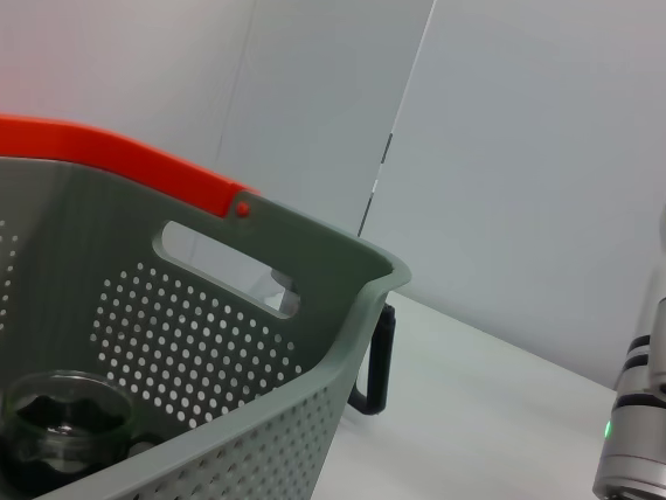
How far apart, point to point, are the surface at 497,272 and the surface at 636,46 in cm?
32.0
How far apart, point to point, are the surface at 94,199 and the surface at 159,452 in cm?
28.2
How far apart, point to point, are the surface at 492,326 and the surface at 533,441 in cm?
30.5
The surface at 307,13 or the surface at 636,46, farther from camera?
surface at 636,46
